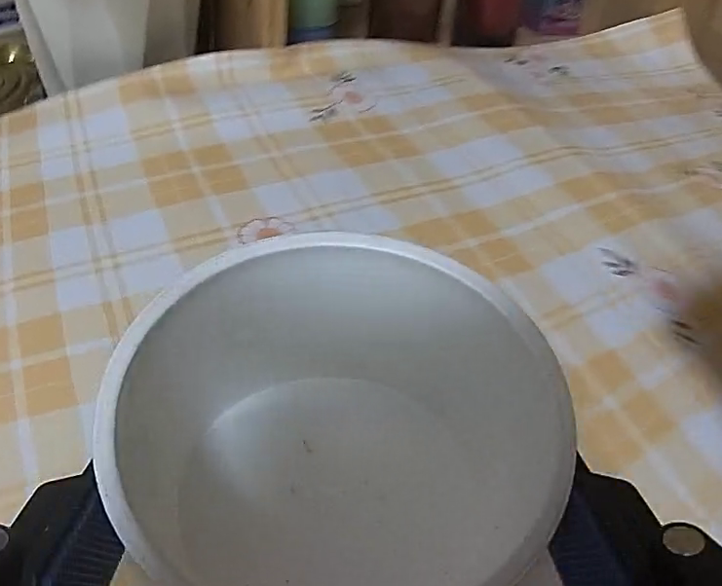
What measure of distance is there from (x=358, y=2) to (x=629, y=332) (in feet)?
1.279

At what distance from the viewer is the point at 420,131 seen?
0.359 metres

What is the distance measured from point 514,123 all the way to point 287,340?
29.5cm

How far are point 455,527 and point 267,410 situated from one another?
47mm

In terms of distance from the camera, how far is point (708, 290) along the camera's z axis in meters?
0.280

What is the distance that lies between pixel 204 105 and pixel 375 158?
11.2 cm

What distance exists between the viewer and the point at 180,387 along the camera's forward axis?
0.116 m

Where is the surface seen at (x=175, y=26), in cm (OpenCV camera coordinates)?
(-12.9, -18.6, 37.7)

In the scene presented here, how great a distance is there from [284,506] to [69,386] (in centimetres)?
12.5

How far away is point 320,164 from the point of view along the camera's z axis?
0.322 metres

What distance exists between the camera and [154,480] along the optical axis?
0.104 metres

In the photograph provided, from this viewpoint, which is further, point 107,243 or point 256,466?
point 107,243

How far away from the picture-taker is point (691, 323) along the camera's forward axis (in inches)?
10.30

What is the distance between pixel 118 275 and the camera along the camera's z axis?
0.802ft

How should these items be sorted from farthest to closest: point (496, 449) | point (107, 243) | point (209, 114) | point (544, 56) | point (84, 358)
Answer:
point (544, 56) > point (209, 114) > point (107, 243) > point (84, 358) > point (496, 449)

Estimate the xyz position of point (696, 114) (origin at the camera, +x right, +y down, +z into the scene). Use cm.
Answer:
(30.2, -15.5, 46.0)

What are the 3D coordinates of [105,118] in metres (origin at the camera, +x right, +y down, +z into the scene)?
(-0.154, -0.105, 0.329)

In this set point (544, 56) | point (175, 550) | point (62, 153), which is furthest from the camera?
point (544, 56)

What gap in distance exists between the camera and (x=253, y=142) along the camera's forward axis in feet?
1.087

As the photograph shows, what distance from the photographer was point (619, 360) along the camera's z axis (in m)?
0.241

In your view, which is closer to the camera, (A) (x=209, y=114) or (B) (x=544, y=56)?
(A) (x=209, y=114)

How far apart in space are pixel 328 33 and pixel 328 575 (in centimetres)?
42.6

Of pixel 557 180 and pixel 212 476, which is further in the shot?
pixel 557 180
